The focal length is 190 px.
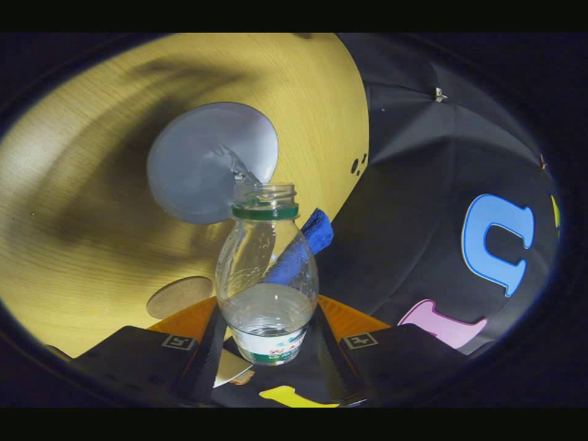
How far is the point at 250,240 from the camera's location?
93mm

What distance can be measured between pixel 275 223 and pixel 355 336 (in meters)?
0.081

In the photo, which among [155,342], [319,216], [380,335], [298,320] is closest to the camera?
[155,342]

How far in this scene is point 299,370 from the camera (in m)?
0.311

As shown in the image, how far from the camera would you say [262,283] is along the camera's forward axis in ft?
0.299

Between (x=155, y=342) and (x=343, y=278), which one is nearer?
(x=155, y=342)

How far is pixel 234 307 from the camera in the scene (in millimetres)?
92

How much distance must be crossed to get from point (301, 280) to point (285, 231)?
0.107 ft

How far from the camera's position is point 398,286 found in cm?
35.6

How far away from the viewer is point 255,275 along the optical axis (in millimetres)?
91

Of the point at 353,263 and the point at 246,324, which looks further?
the point at 353,263

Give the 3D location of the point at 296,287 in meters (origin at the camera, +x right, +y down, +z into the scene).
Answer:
(0.002, 0.042, 0.097)

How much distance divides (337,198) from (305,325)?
41.8 cm

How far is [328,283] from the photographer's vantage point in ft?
1.461

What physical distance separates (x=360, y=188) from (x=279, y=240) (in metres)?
0.530

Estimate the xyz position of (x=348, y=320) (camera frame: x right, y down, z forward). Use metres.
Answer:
(0.037, 0.069, 0.097)

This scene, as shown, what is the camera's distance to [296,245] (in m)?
0.100

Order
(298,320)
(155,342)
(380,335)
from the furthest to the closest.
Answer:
(298,320) → (380,335) → (155,342)

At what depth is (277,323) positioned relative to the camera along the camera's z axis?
3.67 inches

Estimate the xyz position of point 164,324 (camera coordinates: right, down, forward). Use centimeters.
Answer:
(-7.4, 6.9, 7.1)

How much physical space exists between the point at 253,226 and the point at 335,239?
1.459 feet

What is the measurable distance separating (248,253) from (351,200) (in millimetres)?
509

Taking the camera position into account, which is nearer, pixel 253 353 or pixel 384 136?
pixel 253 353
